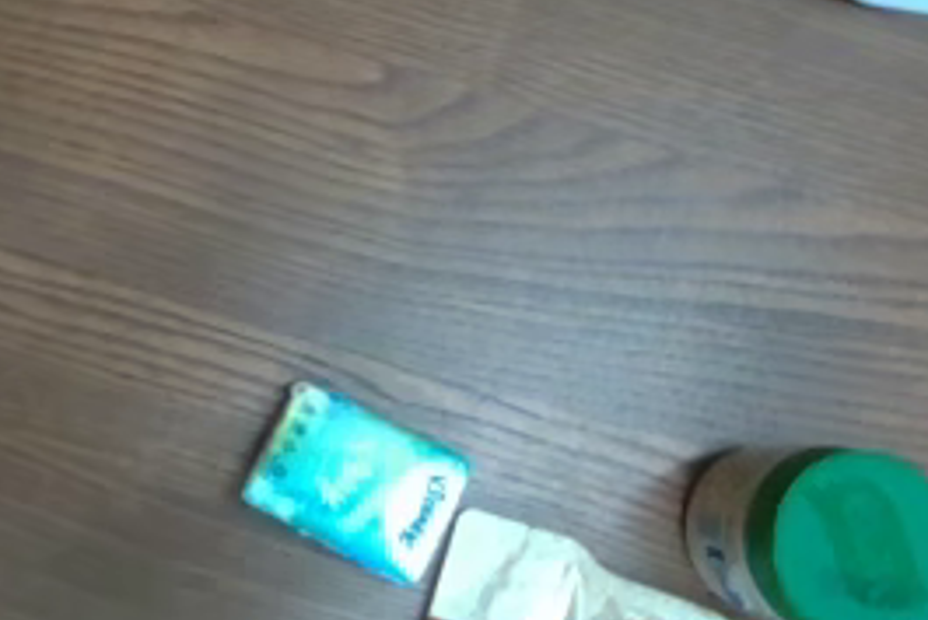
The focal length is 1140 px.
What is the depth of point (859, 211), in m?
0.486
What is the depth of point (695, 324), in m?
0.473
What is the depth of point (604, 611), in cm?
43.2
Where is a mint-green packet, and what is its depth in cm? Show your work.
Pixel: (355, 481)
Edge pixels: (269, 438), (447, 530)
Size in the image = √((447 - 269)² + (530 - 438)²) = 200 px
Physical size ≈ 7.5 cm
Depth = focal length × physical size / size in the image = 1140 × 7.5 / 200 = 42.8 cm
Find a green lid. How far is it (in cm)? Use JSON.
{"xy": [856, 537], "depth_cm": 37.7}
